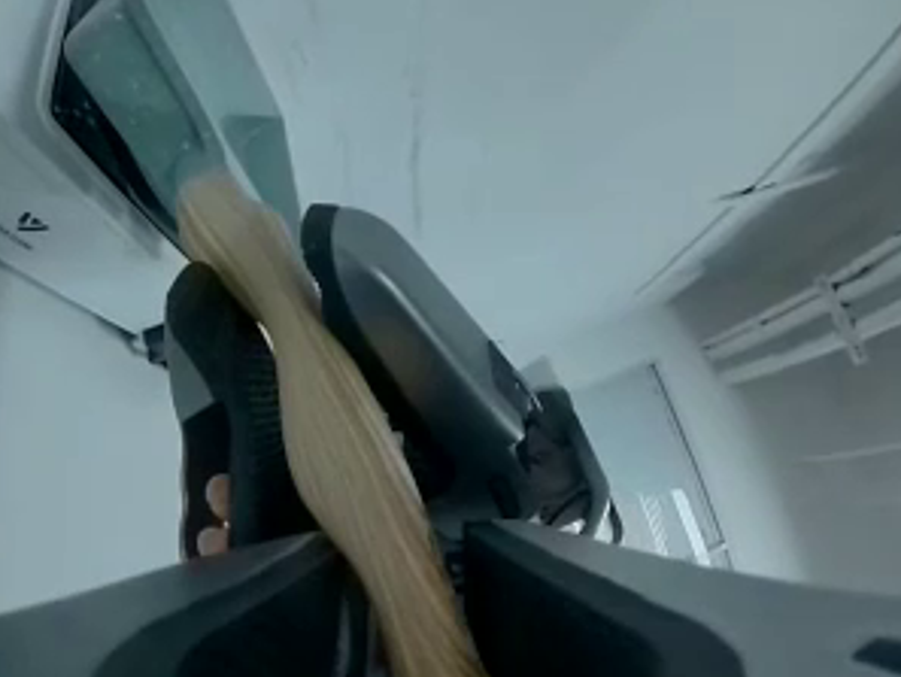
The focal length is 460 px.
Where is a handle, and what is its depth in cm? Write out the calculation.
Position in the image: (335, 472)
Edge pixels: (296, 488), (399, 444)
Size in the image = √((399 − 296)² + (488 − 444)²) = 112 px
Real size ≈ 2.4 cm
Distance from the camera = focal length × real size ÷ size in the image = 460 × 2.4 ÷ 112 = 9.9 cm
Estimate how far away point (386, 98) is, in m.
0.510
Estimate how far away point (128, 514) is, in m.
0.263
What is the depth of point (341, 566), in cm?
9.0
